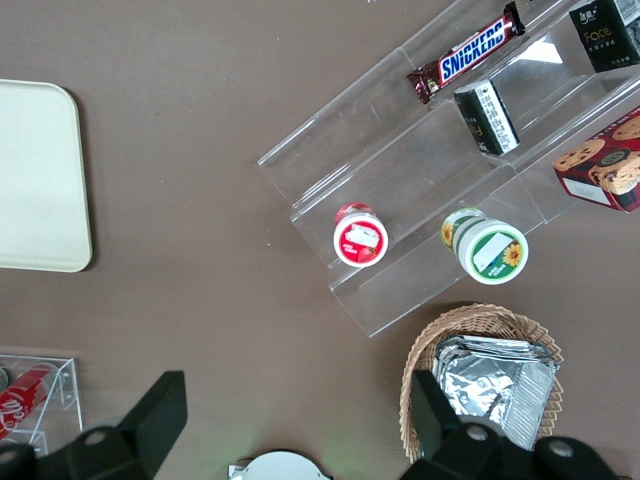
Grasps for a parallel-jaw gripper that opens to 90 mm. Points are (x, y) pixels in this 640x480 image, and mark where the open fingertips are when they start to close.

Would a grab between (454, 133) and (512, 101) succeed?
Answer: Yes

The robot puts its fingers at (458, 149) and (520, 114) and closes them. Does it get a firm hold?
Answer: Yes

